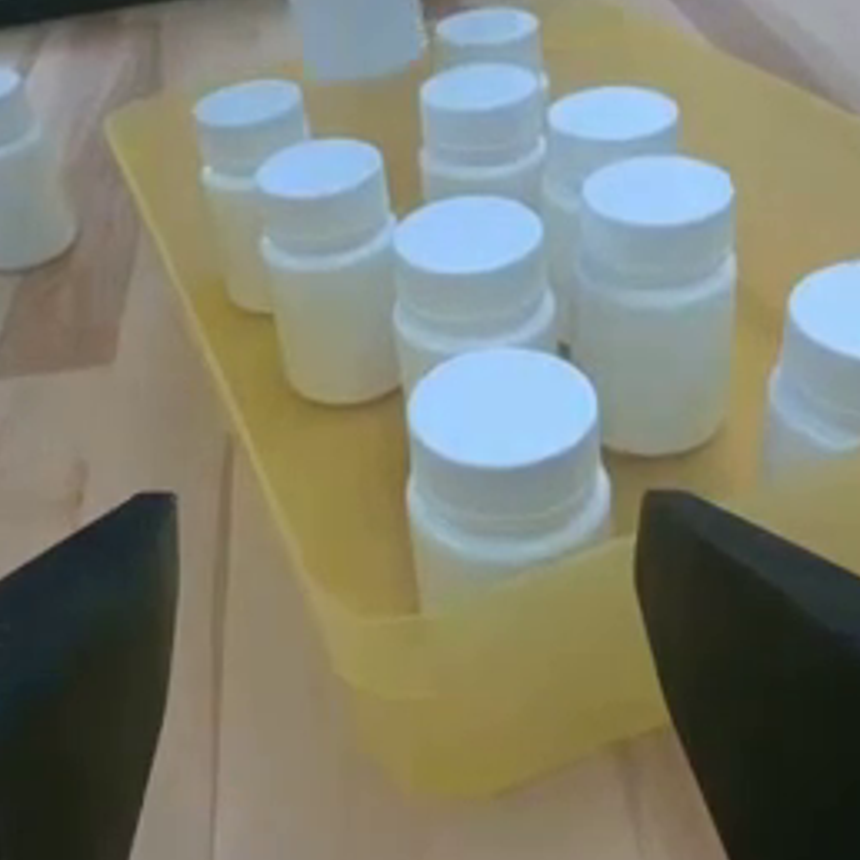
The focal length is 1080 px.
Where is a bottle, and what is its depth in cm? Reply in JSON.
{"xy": [655, 228], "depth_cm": 25.0}
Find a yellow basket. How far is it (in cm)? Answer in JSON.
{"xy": [498, 685], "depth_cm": 19.4}
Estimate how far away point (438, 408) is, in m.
0.206
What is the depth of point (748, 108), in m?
0.329
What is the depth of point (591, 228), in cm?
26.1
